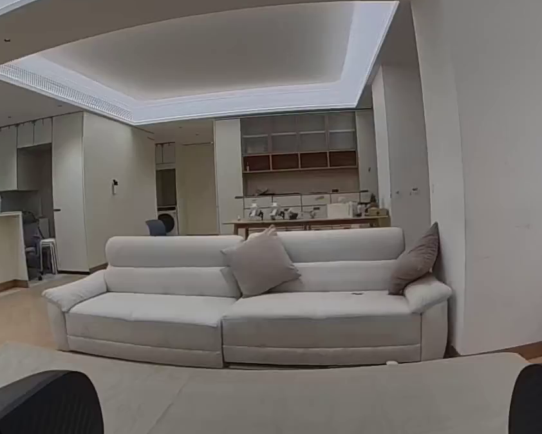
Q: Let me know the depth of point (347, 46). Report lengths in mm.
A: 3853
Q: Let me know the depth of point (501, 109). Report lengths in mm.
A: 1616
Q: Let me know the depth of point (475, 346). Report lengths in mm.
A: 1727
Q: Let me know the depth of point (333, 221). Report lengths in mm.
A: 3858
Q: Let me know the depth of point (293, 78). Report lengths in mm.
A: 4999
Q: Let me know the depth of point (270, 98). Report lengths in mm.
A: 5577
